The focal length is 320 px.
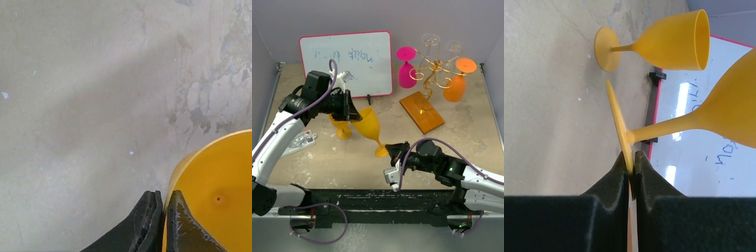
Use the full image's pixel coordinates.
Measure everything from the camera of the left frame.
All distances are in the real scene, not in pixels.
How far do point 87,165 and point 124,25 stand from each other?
0.177m

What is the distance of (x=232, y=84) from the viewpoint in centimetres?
51.7

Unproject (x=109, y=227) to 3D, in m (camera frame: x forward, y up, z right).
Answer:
(0.424, -0.133, -0.021)

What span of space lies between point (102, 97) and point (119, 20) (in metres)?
0.097

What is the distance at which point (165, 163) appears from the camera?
0.461 metres

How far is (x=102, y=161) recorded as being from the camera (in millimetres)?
411

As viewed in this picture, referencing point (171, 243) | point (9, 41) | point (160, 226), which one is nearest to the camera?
point (171, 243)

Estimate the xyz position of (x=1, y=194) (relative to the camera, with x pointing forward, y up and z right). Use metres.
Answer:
(0.357, -0.071, -0.128)

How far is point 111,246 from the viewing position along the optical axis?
0.268ft

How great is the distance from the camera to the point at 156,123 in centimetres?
44.6

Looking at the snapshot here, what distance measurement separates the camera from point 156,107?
17.52 inches

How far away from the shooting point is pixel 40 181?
1.232 feet

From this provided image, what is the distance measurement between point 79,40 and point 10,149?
0.467ft

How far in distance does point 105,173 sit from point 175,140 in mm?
117

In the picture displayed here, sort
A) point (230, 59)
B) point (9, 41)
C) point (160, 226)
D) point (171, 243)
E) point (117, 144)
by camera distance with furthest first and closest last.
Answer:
point (230, 59) → point (117, 144) → point (9, 41) → point (160, 226) → point (171, 243)

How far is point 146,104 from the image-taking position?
1.433ft

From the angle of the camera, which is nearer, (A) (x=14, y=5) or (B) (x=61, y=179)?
(A) (x=14, y=5)

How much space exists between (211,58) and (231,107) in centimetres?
9.2

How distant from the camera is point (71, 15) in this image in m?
0.378

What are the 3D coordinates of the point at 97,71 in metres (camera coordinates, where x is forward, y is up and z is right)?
(0.399, 0.065, -0.032)

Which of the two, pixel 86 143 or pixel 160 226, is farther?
pixel 86 143
